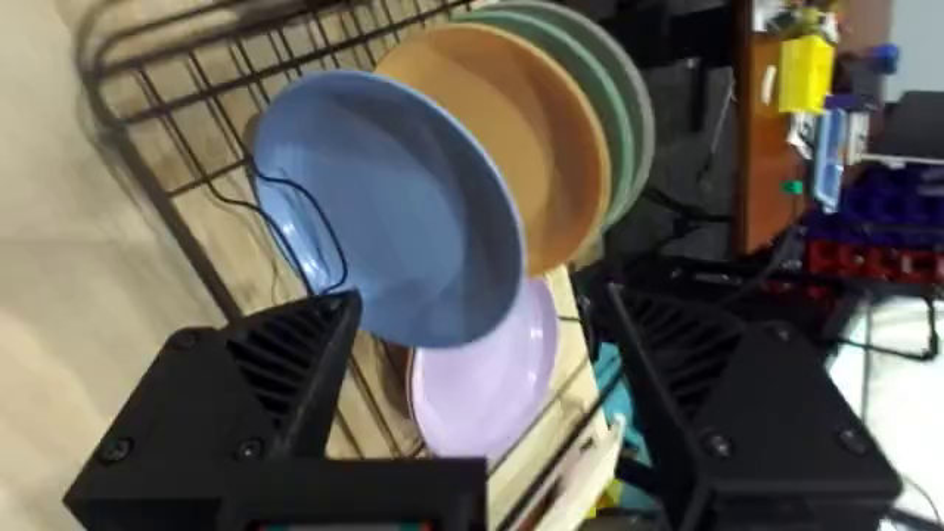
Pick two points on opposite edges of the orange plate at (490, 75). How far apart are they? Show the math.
Physical size ≈ 15.3 cm
Edges: (440, 29), (596, 236)
Size in the image = √((596 - 440)² + (236 - 29)²) = 259 px
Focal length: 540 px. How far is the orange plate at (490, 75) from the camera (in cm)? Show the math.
Depth = focal length · physical size / size in the image = 540 · 15.3 / 259 = 31.9 cm
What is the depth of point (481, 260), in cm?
27.9
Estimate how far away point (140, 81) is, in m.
0.287
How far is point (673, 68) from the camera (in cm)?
229.2
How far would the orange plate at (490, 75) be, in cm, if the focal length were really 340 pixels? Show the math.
Depth = focal length · physical size / size in the image = 340 · 15.3 / 259 = 20.1 cm
